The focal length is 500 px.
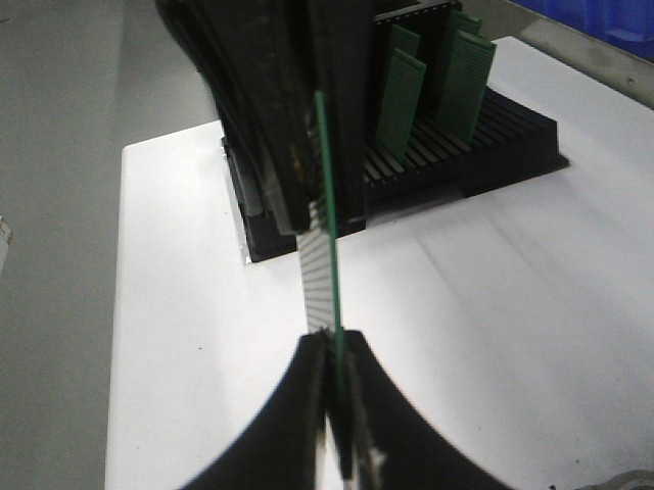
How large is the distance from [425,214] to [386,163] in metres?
0.051

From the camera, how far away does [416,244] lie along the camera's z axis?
1.228 ft

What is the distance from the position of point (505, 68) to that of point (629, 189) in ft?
0.770

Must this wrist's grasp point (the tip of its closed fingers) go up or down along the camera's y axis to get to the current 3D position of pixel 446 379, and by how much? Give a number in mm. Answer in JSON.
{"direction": "down", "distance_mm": 51}

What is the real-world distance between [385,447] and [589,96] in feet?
1.691

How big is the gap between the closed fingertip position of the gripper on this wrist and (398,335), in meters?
0.206

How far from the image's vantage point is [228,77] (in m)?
0.110

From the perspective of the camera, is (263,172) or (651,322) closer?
(263,172)

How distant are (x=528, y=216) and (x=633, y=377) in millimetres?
140

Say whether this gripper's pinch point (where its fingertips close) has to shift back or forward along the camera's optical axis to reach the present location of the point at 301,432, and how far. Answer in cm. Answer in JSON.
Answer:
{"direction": "back", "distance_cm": 4.2}

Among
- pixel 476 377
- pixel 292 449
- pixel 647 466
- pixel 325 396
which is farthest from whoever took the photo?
pixel 476 377

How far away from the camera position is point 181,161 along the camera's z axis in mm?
525

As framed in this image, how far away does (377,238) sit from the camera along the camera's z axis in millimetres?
386

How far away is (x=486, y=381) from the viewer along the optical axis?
283 mm

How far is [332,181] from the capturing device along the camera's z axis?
118mm

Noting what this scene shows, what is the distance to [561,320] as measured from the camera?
12.03 inches

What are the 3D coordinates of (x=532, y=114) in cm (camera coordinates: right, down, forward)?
(17.1, -9.7, 41.5)

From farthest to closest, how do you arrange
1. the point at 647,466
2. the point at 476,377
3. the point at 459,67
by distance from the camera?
1. the point at 459,67
2. the point at 476,377
3. the point at 647,466

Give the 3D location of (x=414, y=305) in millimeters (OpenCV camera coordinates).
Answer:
(60, 48, 331)

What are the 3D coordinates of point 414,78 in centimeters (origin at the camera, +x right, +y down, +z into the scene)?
(6.7, -11.5, 37.5)

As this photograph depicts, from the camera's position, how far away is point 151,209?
46.6 centimetres

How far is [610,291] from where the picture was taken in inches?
12.43

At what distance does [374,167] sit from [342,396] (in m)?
0.319

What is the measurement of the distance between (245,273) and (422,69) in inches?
7.77

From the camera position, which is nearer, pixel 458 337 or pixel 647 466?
pixel 647 466

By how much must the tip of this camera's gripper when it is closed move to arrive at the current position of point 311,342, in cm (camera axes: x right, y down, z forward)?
(-0.6, -0.9, -1.0)

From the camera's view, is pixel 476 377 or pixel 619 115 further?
pixel 619 115
